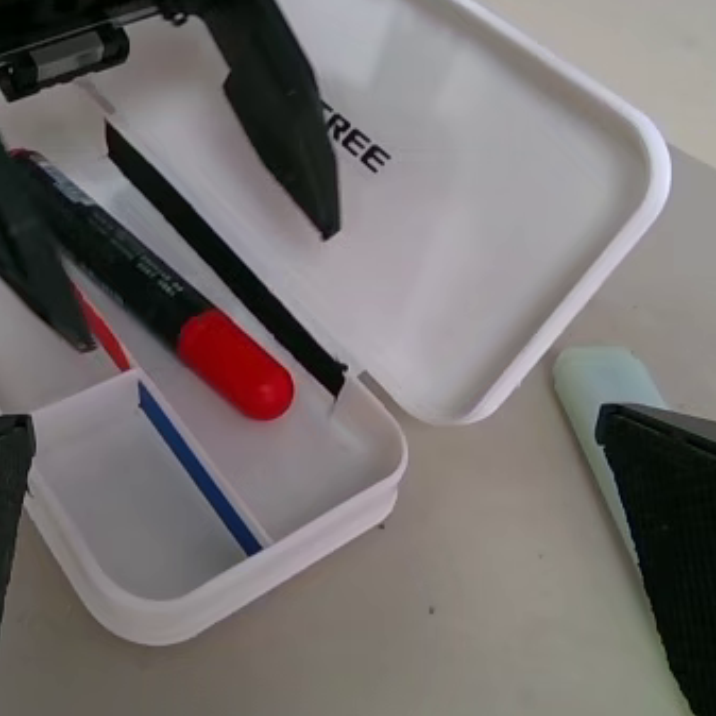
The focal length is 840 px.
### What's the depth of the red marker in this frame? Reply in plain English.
About 0.247 meters.

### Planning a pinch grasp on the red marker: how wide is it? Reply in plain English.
That'd be about 0.018 meters.

